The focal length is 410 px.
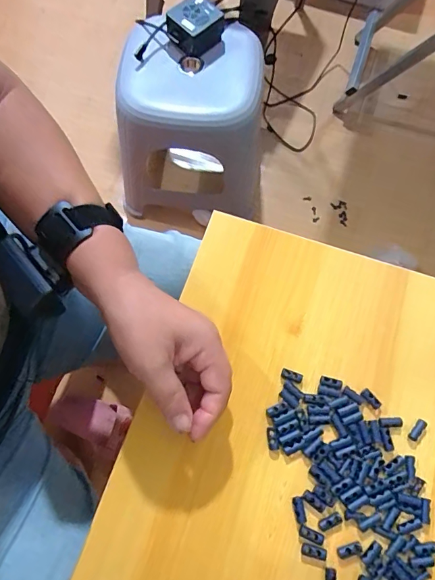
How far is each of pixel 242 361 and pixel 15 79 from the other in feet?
0.944

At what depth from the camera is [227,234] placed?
39.9 centimetres

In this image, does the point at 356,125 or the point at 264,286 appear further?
the point at 356,125

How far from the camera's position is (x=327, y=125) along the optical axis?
1.057 m

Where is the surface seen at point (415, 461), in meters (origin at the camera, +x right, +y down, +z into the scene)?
(0.157, 0.136, 0.328)

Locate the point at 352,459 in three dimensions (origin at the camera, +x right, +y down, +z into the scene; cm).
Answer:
(10.7, 13.4, 32.7)

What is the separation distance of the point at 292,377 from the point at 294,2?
1.180 meters

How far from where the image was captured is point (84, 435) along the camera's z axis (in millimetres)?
753

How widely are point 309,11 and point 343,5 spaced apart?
134mm

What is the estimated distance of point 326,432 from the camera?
13.13 inches

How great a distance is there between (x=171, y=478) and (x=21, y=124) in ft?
0.974

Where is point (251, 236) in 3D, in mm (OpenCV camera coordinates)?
(33, -52, 396)

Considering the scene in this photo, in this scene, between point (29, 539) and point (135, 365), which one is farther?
point (29, 539)

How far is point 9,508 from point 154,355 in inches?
9.30

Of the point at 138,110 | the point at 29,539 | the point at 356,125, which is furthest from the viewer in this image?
the point at 356,125

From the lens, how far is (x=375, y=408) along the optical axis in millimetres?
341

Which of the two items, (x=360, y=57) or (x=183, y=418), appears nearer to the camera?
(x=183, y=418)

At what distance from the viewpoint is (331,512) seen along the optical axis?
0.315 metres

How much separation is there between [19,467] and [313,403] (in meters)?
0.290

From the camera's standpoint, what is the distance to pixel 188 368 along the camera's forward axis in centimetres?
32.5

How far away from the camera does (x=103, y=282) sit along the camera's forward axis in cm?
28.6

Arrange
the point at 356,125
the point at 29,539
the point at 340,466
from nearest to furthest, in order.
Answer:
the point at 340,466 → the point at 29,539 → the point at 356,125

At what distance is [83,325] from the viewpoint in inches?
17.79
